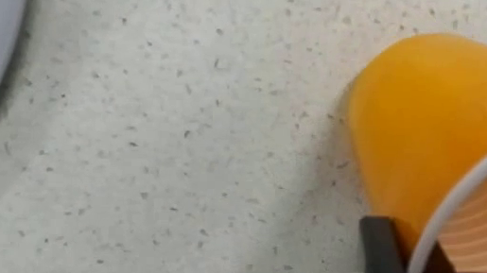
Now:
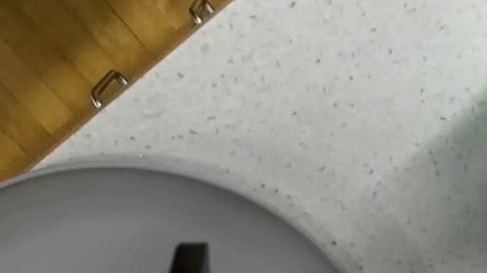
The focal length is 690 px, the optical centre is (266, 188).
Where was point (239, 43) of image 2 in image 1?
out of view
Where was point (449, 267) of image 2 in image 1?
out of view
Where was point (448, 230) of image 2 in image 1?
out of view
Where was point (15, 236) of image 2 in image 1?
out of view
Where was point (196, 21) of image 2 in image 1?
out of view
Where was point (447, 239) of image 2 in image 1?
out of view
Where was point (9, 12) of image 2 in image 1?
out of view
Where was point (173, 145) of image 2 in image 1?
out of view
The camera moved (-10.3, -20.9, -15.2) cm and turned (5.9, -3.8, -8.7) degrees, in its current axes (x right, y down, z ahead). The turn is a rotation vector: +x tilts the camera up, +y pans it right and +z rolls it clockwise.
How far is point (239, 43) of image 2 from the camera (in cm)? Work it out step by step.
Match in image 1: out of view, so can't triangulate
Estimated depth ≈ 30.3 cm
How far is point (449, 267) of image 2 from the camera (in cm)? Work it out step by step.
Match in image 1: out of view, so can't triangulate
Estimated depth ≈ 34.6 cm
